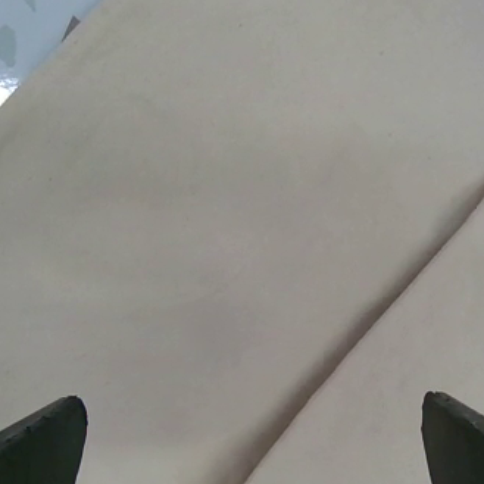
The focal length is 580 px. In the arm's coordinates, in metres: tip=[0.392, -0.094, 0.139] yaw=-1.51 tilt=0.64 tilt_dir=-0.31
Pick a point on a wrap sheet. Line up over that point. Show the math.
Wrap sheet: at (206, 200)
Spot straight below the gripper: (195, 296)
Offset right in the image: about 0.007 m
Offset up in the image: about 0.044 m
Image right, in the arm's axes = (cos(yaw), sin(yaw)) = (cos(-1.51), sin(-1.51)) = (0.061, -0.998)
Image up, in the arm's axes = (-sin(yaw), cos(yaw)) = (0.998, 0.061)
Move = offset right * image right + offset up * image up = 0.007 * (0.061, -0.998) + 0.044 * (0.998, 0.061) = (0.044, -0.004) m
Goal = tip + move = (0.392, -0.094) + (0.044, -0.004) = (0.436, -0.098) m
Length of the move = sqrt(0.044^2 + (-0.004)^2) = 0.044 m
Lined up before moving (within 0.02 m)? 0.044 >= 0.02, so no
